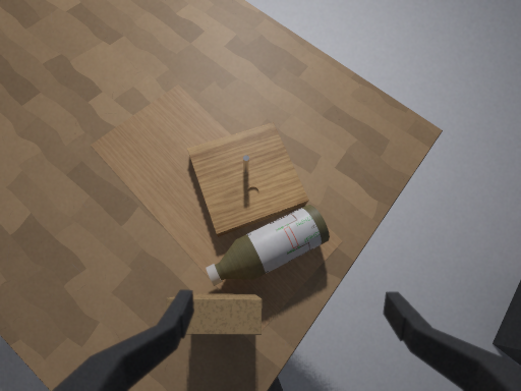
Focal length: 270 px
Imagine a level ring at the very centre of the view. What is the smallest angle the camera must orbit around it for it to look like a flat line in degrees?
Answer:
71
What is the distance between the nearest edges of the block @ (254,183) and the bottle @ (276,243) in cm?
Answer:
1
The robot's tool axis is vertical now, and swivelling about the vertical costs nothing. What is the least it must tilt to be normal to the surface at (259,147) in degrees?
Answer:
0
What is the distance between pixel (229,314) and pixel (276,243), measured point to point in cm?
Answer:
15
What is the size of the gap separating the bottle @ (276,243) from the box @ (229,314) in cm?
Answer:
1
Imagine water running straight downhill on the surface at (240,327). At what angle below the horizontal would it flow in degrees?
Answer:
0
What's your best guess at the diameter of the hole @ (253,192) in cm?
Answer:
2
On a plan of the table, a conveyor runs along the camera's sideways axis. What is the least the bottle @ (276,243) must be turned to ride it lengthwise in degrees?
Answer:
27
